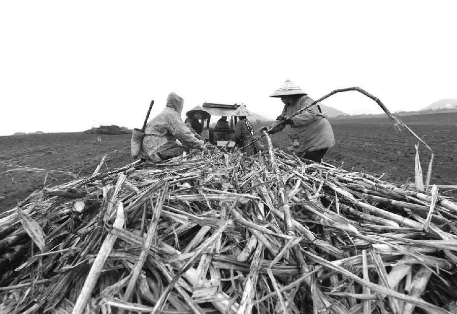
The true width of the hooded jacket at (168, 129) is 0.63 meters.
From the lens, the worker wearing conical straw hat at (303, 123) is about 3.32 meters away.
